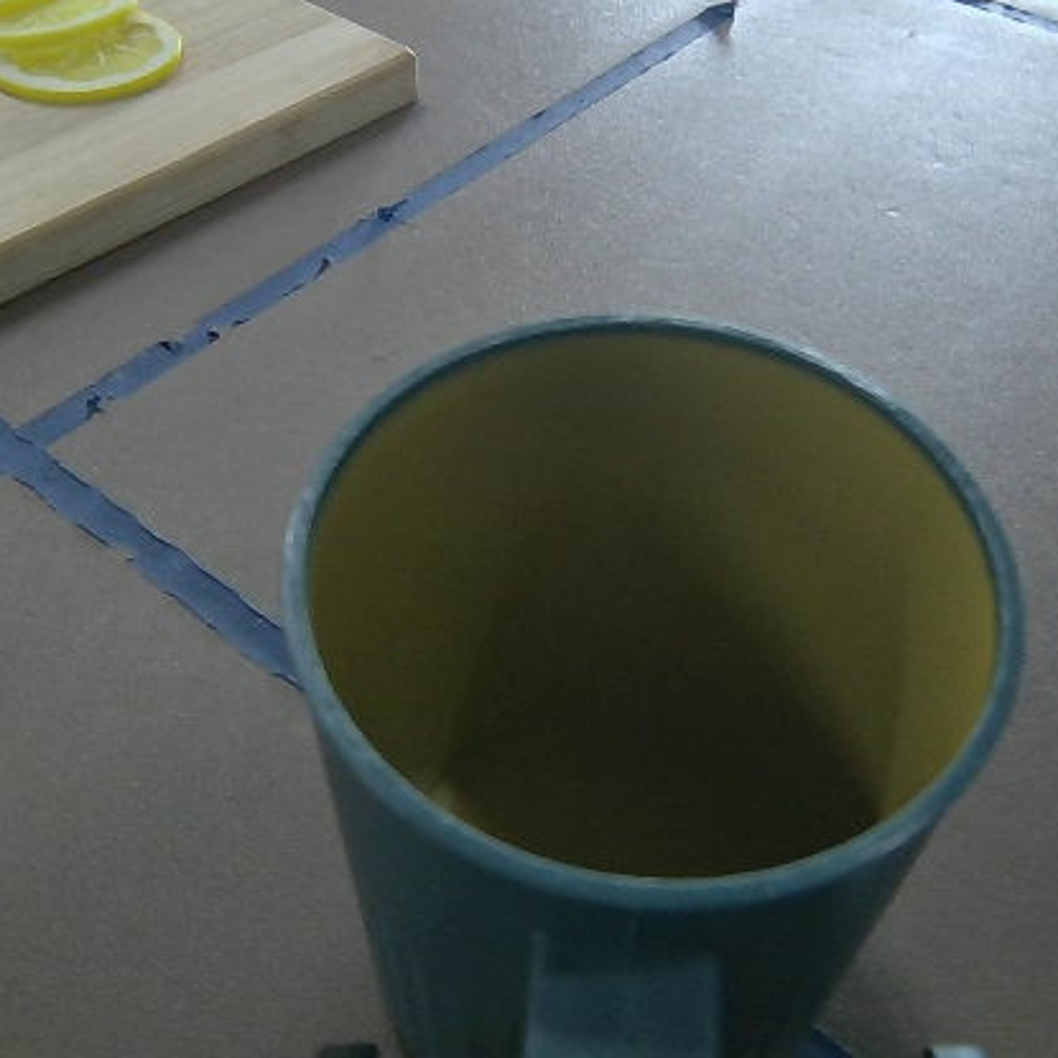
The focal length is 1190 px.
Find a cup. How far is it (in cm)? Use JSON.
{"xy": [664, 549], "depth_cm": 18.4}
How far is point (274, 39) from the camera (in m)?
0.386
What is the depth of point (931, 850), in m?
0.211
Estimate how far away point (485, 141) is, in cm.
37.7
